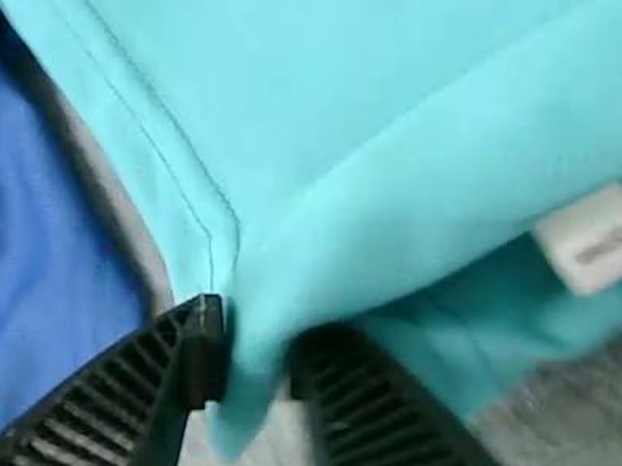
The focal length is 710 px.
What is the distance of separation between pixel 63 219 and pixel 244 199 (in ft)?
0.18

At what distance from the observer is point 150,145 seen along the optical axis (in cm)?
15.0

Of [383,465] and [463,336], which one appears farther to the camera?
[463,336]

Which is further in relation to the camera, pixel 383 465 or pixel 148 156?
pixel 148 156

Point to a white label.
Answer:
(599, 240)

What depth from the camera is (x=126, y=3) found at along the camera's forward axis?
151 mm

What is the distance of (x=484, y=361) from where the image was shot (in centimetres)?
12.5

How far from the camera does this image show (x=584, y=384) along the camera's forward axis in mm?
133

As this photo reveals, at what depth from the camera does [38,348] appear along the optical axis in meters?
0.17

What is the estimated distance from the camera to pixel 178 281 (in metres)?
0.15

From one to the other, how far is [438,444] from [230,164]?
0.234 ft

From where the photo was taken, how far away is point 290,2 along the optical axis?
0.448 feet

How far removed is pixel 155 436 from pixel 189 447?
6.6 centimetres

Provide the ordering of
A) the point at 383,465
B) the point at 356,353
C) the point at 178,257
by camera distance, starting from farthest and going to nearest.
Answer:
the point at 178,257 → the point at 356,353 → the point at 383,465

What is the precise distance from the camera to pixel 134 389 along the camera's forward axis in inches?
4.11

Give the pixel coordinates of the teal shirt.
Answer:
(425, 60)

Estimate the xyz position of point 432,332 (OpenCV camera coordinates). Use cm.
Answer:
(2.1, 1.7, 12.6)

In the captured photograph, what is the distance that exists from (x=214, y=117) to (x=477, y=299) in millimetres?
62

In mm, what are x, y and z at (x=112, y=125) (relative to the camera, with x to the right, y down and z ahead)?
(-43, -24, 154)
